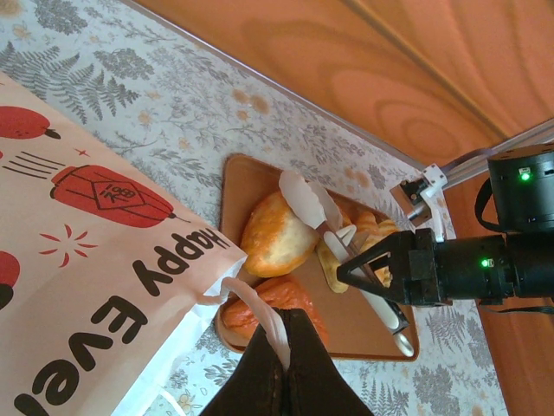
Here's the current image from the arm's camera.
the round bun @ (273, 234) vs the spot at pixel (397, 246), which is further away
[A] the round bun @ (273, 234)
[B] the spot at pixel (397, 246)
A
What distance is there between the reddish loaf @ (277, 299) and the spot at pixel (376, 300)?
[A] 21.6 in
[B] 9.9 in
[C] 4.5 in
C
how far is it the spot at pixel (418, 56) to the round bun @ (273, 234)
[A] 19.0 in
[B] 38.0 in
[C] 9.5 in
A
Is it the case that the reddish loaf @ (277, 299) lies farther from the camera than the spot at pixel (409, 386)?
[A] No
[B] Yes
A
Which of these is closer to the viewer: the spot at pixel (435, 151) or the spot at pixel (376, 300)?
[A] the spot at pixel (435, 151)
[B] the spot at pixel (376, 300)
B
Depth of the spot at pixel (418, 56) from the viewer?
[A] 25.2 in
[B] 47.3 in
A
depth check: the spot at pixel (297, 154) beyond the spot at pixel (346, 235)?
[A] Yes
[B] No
A
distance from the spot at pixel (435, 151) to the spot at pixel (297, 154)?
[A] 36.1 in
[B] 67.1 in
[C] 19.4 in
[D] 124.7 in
C
